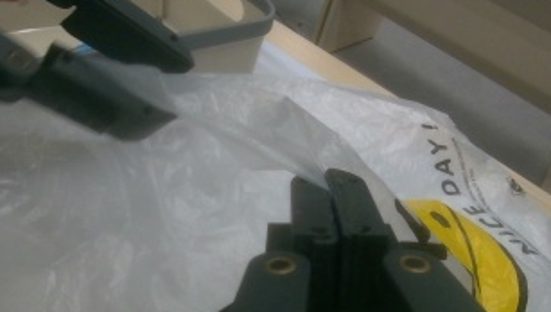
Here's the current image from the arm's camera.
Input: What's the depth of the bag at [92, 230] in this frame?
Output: 250 millimetres from the camera.
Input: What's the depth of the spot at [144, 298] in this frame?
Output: 225 millimetres from the camera.
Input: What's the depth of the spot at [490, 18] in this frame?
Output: 1369 millimetres from the camera.
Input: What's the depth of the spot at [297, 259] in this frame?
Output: 70 millimetres from the camera.
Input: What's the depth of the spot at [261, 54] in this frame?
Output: 468 millimetres from the camera.
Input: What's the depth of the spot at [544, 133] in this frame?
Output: 1973 millimetres from the camera.
